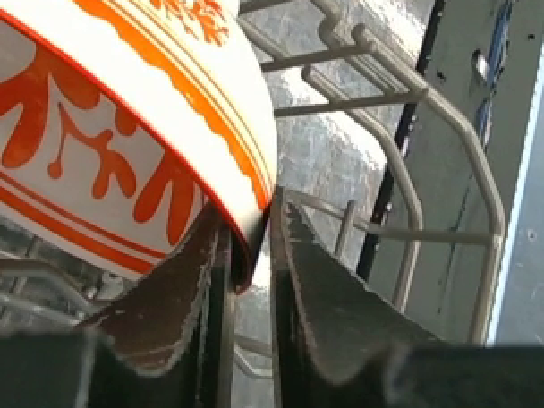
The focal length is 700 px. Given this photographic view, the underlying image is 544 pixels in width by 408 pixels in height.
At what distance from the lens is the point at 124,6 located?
0.351ft

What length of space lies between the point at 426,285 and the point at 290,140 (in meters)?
0.126

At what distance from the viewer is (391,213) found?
37.1cm

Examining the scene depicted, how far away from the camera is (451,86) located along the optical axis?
0.416 metres

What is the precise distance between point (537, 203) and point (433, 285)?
13.8cm

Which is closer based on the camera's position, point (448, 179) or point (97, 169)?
point (97, 169)

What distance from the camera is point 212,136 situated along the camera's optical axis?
0.116 meters

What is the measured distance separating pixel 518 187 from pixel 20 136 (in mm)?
369

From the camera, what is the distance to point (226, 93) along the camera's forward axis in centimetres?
12.0

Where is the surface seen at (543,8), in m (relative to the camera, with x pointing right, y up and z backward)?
(0.199, 0.143, -0.503)

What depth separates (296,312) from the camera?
88 mm

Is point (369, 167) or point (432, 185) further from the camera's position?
point (432, 185)

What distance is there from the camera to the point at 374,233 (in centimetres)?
35.8

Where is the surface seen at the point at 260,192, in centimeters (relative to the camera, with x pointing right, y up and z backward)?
(-0.2, 0.2, -12.9)

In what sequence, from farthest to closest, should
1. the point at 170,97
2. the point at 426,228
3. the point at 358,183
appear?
1. the point at 426,228
2. the point at 358,183
3. the point at 170,97

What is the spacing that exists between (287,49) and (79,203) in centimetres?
17.2

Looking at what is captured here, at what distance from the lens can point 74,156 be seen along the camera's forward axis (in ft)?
0.568

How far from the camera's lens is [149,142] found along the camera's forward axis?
0.170m

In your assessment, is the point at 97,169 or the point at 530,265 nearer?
the point at 97,169

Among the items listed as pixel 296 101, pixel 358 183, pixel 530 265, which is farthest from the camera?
pixel 530 265

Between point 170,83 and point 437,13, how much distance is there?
338 millimetres

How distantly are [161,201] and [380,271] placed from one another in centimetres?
21.1

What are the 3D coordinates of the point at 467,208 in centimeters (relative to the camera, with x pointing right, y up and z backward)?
(11.6, -0.2, -41.9)
